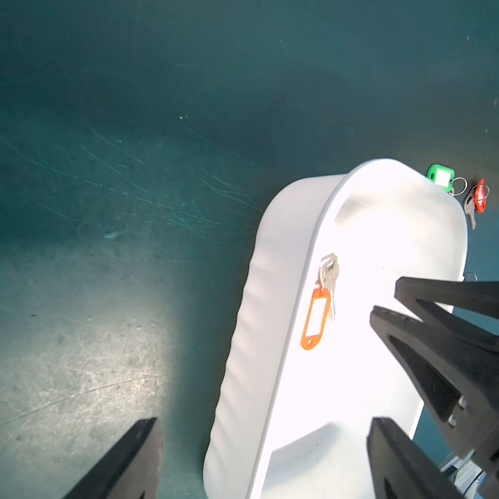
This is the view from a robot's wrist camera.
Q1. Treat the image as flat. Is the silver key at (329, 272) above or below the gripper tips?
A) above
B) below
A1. A

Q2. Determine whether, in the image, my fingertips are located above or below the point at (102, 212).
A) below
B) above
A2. A

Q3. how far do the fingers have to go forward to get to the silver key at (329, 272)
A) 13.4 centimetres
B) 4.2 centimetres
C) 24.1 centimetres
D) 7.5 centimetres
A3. A

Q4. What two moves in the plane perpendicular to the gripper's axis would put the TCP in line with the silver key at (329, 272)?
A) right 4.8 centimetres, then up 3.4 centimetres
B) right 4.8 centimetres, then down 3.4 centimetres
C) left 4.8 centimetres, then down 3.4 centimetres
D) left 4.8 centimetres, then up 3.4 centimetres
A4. B

